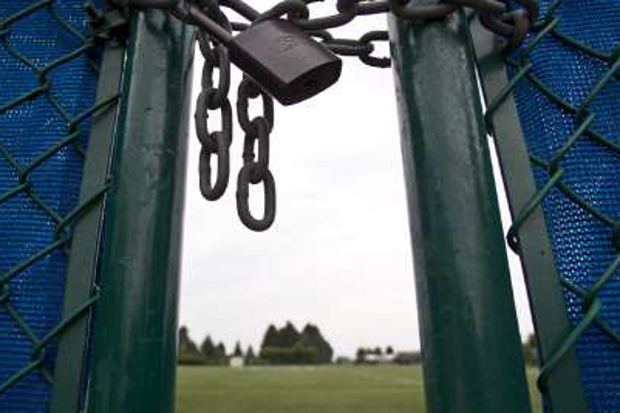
In real life, the padlock is about 8.3 centimeters long.
From where the picture was taken, the padlock is about 28.6 centimeters away.
